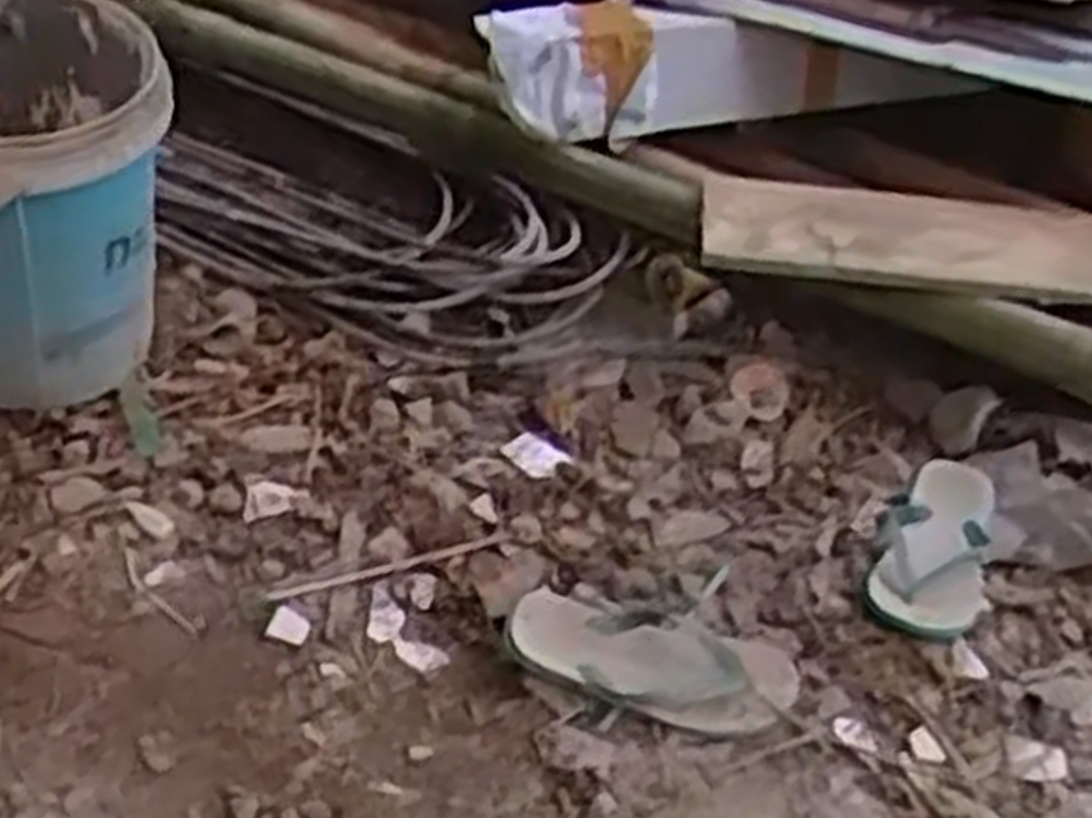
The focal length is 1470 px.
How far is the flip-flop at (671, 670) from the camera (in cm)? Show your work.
Edge pixels: (507, 618), (792, 706)
Physical size ~ 27.5 cm
Size in the image = sqrt((792 - 507)**2 + (706 - 618)**2) = 298 px
Depth = focal length * physical size / size in the image = 1470 * 27.5 / 298 = 135.7 cm
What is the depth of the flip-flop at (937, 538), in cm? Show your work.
Edge pixels: (932, 459), (932, 638)
Physical size ~ 17.9 cm
Size in the image = 638 - 459 = 179 px
Depth = focal length * physical size / size in the image = 1470 * 17.9 / 179 = 147.0 cm
